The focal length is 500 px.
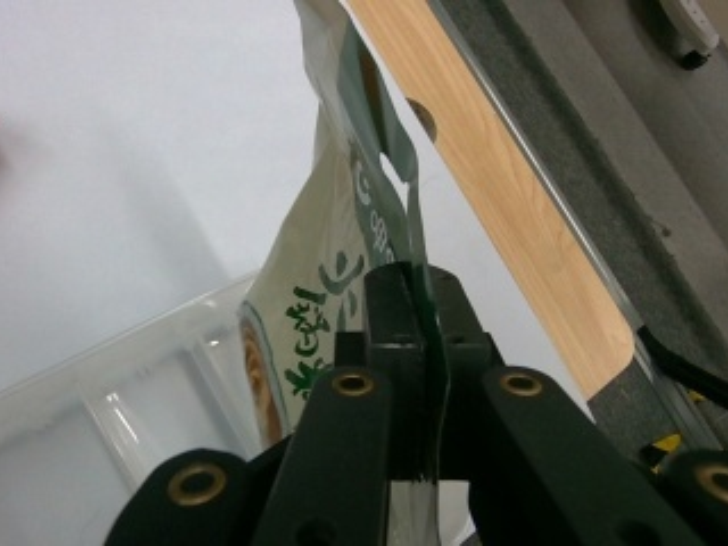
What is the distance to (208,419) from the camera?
10.30 inches

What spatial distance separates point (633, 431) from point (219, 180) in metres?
1.14

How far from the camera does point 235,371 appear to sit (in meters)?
0.27

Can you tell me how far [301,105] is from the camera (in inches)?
13.10

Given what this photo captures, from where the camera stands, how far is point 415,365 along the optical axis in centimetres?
8.0

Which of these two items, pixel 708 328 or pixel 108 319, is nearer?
pixel 108 319

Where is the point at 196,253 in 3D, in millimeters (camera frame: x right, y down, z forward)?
(-96, -11, 283)

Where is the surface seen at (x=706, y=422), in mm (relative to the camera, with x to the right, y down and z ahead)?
(802, 349, 1150)

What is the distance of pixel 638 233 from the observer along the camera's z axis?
4.110ft

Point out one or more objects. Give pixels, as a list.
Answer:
- green-and-white snack pouch (337,308)

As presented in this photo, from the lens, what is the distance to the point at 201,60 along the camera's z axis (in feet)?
1.04

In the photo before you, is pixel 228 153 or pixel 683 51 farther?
pixel 683 51

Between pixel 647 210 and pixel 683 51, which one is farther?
pixel 683 51

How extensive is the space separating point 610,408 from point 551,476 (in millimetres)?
1211

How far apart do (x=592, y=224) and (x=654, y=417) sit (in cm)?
47.3

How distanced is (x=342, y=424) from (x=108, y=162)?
275 mm

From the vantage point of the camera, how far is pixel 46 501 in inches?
9.02

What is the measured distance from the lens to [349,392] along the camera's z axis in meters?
0.07
